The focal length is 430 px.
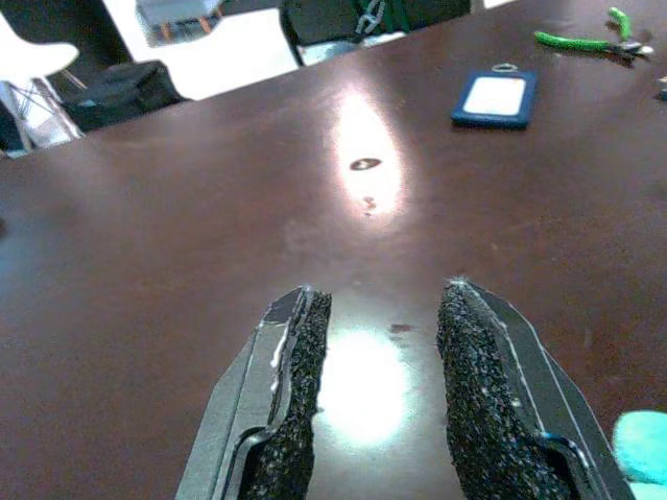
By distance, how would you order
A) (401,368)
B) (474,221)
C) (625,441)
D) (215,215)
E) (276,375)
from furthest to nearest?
1. (215,215)
2. (474,221)
3. (401,368)
4. (625,441)
5. (276,375)

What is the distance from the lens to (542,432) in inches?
2.44

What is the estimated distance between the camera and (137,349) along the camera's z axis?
287 mm

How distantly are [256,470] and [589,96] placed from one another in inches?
18.15

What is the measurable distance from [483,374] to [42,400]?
11.72 inches

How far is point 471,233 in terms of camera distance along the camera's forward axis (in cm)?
30.8

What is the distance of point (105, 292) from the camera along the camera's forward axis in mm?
338

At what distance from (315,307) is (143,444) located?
196mm

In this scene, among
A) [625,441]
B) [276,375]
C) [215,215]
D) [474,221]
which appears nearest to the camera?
[276,375]

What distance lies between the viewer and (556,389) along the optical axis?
0.068 m

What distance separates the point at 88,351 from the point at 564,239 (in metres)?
0.337

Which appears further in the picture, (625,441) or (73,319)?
(73,319)

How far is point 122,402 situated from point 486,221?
0.273 meters

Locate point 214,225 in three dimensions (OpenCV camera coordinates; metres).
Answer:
(-0.105, -0.021, 0.377)

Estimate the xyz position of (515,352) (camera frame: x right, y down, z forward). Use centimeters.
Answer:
(3.2, 1.8, 7.4)

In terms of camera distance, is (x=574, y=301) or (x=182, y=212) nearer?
(x=574, y=301)

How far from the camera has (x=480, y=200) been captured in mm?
331

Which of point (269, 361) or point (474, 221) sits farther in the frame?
point (474, 221)

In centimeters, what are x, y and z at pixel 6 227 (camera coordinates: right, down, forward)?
(-35.0, -2.5, 45.4)

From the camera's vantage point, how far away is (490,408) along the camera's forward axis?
7.3cm

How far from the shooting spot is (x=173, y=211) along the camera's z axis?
40.8 cm

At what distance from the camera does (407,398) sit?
22.9 centimetres

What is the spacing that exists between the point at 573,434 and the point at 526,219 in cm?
27.1
